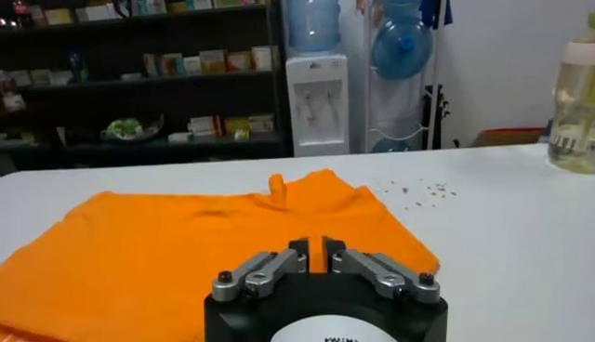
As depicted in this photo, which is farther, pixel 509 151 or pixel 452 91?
pixel 452 91

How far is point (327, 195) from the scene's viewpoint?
48.5cm

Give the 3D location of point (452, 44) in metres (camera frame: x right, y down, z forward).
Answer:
(0.829, -0.713, 1.674)

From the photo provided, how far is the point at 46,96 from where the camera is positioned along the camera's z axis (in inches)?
78.22

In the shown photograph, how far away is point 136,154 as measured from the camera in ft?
6.88

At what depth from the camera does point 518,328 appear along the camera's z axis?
10.36 inches

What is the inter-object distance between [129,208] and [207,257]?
21.5 centimetres

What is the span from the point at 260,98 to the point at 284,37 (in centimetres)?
38.7

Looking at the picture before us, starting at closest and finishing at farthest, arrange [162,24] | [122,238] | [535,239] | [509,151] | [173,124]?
[535,239], [122,238], [509,151], [162,24], [173,124]

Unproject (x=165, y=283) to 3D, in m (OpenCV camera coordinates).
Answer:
(-0.152, 0.124, 0.346)

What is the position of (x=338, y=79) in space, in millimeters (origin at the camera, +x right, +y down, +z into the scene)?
(180, -450, 1459)

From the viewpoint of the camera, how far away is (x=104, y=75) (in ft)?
6.26

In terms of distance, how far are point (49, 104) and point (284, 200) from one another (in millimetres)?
2294

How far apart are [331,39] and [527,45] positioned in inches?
42.78

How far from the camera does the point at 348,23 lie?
5.487 feet

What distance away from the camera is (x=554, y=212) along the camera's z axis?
1.316 ft

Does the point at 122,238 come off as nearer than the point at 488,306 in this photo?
No

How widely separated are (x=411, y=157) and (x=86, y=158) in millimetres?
2316

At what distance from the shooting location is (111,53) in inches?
73.25

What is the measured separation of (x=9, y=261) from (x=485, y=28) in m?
2.05

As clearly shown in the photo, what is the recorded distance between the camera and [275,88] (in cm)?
155.9

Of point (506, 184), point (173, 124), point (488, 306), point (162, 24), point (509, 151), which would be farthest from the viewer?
point (173, 124)

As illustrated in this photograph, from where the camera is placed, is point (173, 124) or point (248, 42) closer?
point (248, 42)
